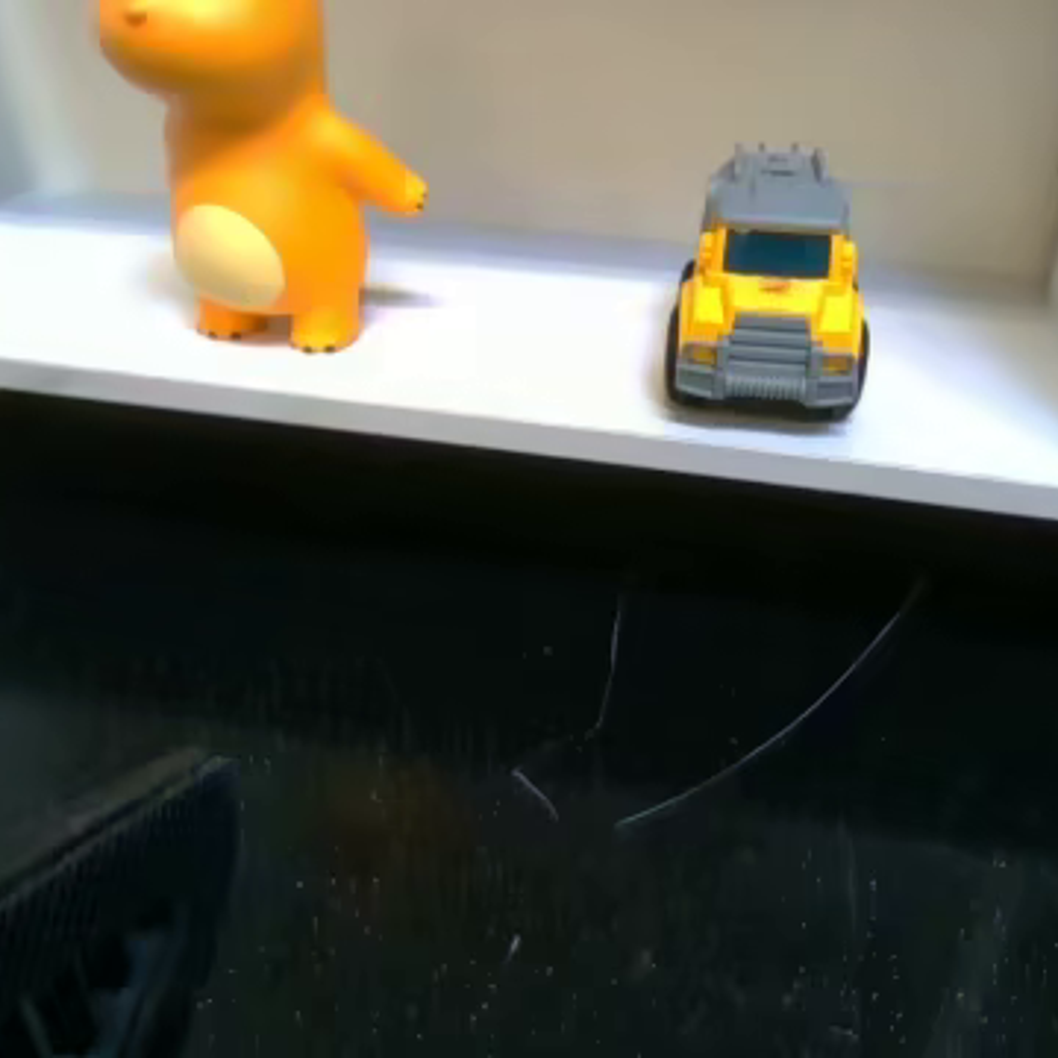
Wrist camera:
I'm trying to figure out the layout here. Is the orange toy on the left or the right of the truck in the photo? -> left
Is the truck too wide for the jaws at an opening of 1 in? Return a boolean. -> True
